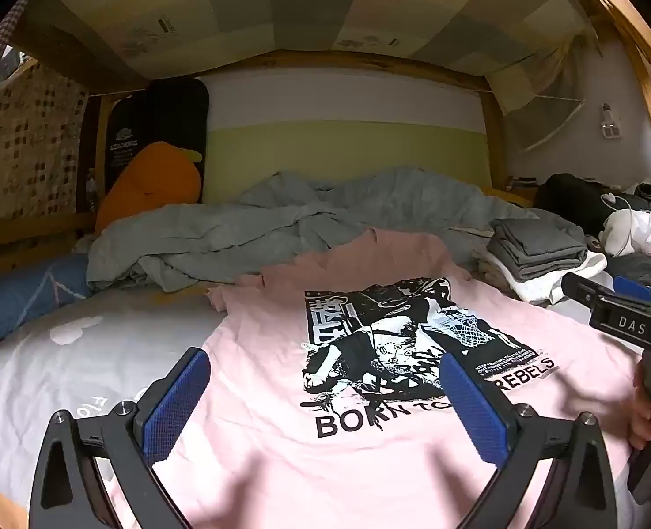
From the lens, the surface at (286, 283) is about 0.524 m away.
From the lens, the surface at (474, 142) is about 1.198 m away.
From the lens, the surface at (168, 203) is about 0.848 m away.
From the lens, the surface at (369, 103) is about 1.086 m away.
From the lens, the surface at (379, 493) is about 0.106 m away.
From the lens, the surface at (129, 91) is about 0.823 m away.
